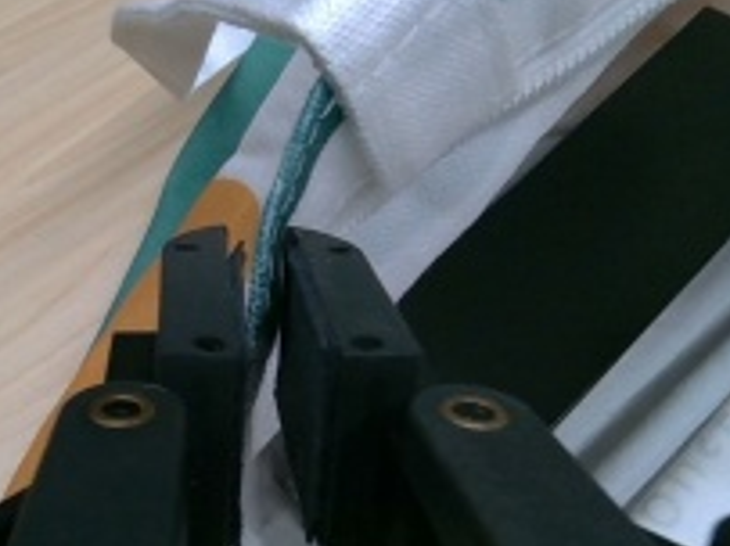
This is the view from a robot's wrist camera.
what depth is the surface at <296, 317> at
~9.9 centimeters
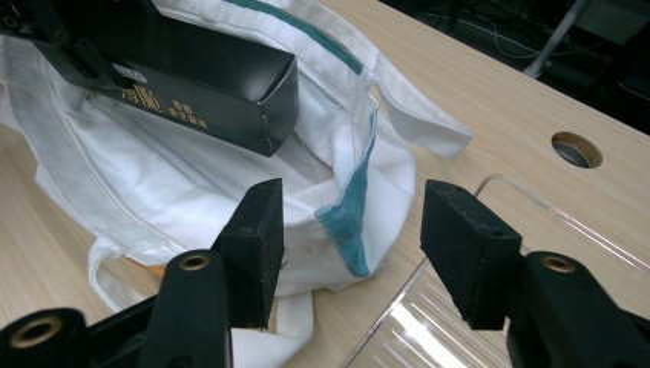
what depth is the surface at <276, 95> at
~19.9 centimeters
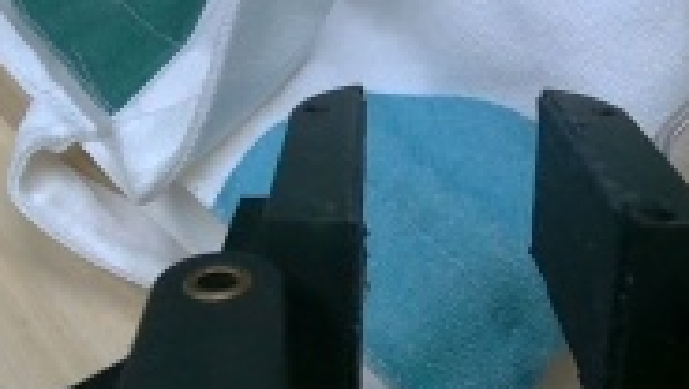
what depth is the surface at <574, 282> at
~8.9 centimeters
